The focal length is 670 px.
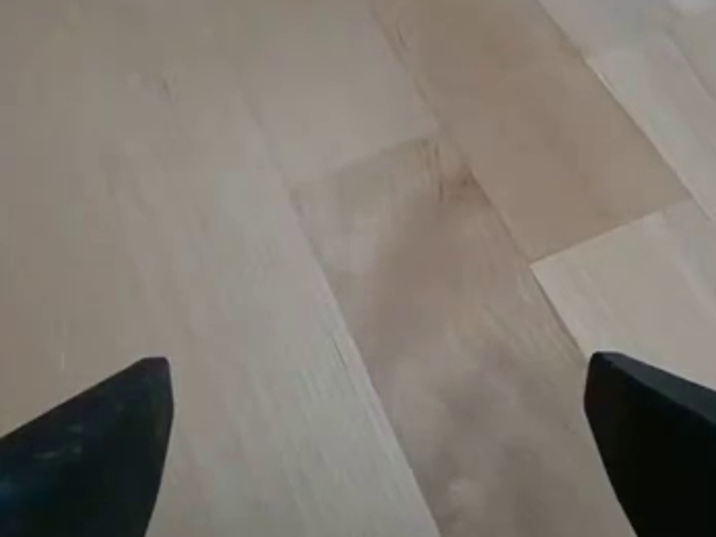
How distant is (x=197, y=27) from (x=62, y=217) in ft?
0.260

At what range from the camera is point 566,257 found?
17.5cm

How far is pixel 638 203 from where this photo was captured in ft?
0.593

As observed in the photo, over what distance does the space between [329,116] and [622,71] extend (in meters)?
0.087

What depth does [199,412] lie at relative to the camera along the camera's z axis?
159 mm

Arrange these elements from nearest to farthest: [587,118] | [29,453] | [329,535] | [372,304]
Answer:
[29,453] < [329,535] < [372,304] < [587,118]

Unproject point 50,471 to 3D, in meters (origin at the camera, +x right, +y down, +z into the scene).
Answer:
(-0.031, 0.021, 0.066)

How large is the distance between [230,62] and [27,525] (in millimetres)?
175

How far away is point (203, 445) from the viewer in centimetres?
15.5

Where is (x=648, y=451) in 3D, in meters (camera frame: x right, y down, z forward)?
(0.039, 0.025, 0.092)

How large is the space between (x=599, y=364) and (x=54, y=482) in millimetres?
81

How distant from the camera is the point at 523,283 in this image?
172 millimetres

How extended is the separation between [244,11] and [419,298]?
0.390 ft

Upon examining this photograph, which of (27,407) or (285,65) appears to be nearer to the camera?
(27,407)

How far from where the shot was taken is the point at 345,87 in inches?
8.06

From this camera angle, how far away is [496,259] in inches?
6.89

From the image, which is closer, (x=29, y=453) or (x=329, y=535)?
(x=29, y=453)

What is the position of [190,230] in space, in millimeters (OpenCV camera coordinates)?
(-46, -10, 183)

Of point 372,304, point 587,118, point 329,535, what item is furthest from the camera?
point 587,118

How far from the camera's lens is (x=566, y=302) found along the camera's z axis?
169 millimetres

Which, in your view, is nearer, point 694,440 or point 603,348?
point 694,440

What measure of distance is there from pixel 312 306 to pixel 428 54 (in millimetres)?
91

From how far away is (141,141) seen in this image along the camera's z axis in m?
0.199
